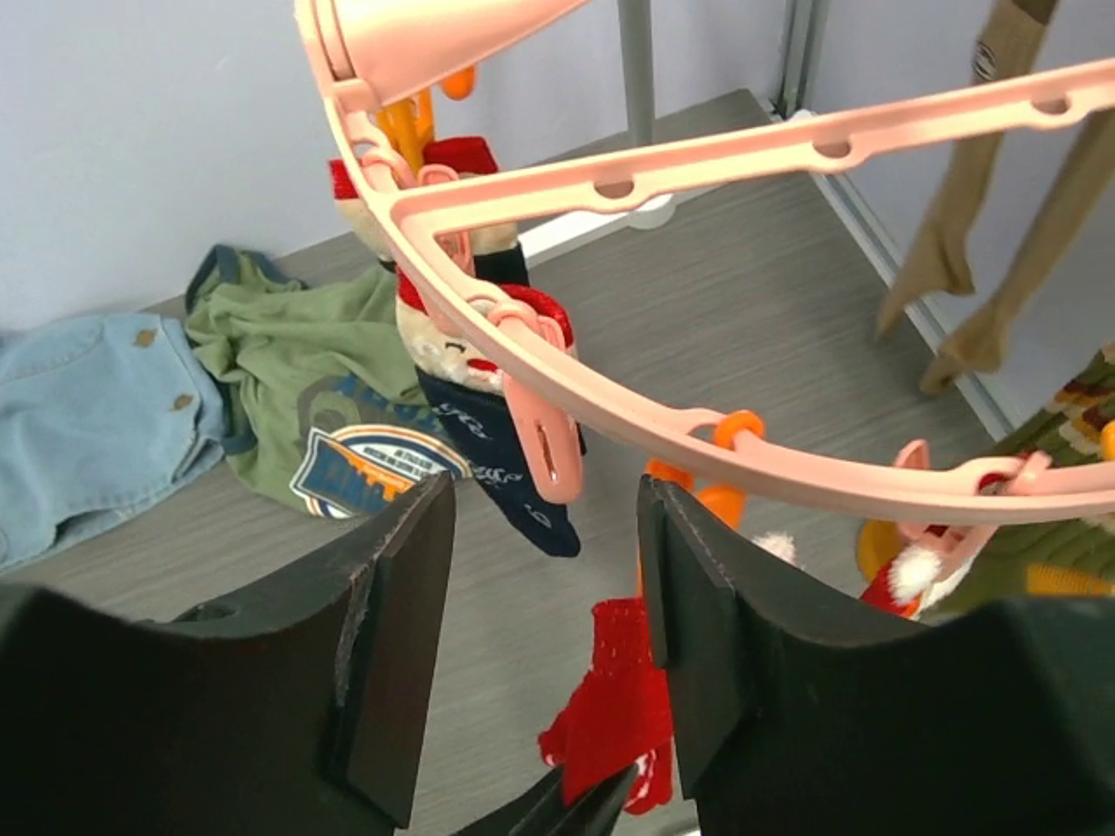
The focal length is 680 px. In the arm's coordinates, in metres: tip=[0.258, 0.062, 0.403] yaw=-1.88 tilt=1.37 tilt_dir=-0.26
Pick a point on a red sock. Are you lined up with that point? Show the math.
Red sock: at (619, 714)
Where the gripper would land if lowered vertically: (668, 695)
Error right in the image ≈ 0.004 m
Error up in the image ≈ -0.038 m
Image right, in the arm's axes = (cos(yaw), sin(yaw)) = (cos(-1.88), sin(-1.88)) = (-0.304, -0.953)
Image up, in the arm's axes = (-sin(yaw), cos(yaw)) = (0.953, -0.304)
Move = error right × image right + error up × image up = 0.004 × (-0.304, -0.953) + (-0.038) × (0.953, -0.304) = (-0.037, 0.008) m
Goal = tip + move = (0.258, 0.062) + (-0.037, 0.008) = (0.221, 0.070) m
Length of the move = √((-0.037)² + 0.008²) = 0.038 m
Lined up (within 0.02 m)? 0.038 ≥ 0.02, so no
